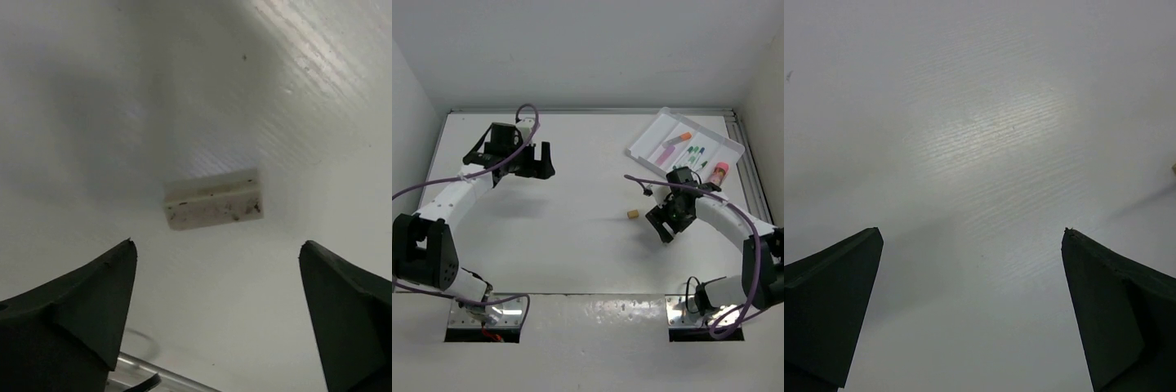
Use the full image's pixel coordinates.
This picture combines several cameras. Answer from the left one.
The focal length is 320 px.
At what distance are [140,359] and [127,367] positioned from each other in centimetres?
1.2

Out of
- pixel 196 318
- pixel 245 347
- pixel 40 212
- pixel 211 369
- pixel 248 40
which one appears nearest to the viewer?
pixel 248 40

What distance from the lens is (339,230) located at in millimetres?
192

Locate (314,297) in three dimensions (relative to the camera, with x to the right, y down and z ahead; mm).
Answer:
(47, 40, 123)

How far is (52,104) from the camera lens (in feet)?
0.520

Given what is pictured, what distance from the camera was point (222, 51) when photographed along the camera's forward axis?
0.461ft

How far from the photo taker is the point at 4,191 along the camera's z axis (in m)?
0.188

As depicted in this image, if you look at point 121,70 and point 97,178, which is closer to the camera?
point 121,70

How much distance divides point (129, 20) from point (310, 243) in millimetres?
121

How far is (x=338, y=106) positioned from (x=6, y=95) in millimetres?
158

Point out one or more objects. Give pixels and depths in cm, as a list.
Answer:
- beige block (211, 199): 17.3 cm

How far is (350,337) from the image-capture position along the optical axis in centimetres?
8.9

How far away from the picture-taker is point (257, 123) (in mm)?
158

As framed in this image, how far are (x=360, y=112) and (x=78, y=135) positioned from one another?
0.464 ft

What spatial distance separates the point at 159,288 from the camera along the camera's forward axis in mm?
228

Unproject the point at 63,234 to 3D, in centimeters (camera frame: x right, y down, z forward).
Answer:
(-8.1, 2.4, 20.4)

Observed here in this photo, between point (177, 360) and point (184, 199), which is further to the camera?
point (177, 360)

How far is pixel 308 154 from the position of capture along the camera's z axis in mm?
166
